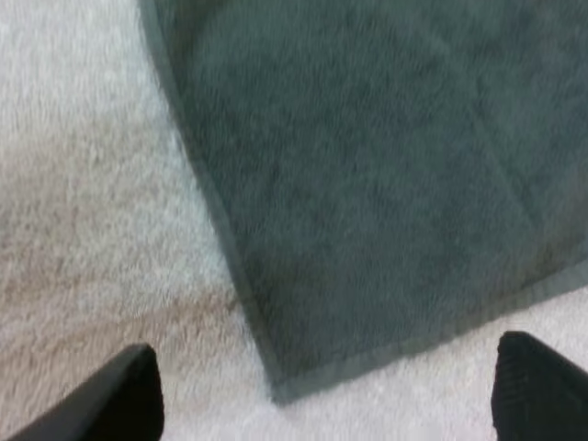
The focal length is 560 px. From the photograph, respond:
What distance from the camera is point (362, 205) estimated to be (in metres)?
0.284

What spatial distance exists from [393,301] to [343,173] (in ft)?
0.231

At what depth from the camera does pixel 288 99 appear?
0.920 ft

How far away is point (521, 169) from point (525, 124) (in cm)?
2.4

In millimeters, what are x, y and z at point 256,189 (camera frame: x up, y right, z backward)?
(20, -24, -277)

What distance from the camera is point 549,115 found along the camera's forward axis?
29.7 centimetres

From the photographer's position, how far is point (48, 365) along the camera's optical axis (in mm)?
264

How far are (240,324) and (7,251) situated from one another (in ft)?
0.371

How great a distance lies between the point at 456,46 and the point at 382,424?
7.78 inches

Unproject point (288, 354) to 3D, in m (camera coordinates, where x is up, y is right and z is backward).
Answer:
(-0.061, -0.008, -0.278)

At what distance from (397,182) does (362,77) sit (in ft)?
0.184

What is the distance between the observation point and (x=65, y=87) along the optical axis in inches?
10.52

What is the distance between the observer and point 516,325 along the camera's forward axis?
29.3cm

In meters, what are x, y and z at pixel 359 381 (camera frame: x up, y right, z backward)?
(-0.076, 0.027, -0.283)

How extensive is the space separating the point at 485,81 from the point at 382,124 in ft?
0.196

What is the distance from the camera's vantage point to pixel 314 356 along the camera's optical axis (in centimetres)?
28.0

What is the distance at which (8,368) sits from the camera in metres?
0.262

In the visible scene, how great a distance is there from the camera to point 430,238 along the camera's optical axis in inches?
11.33
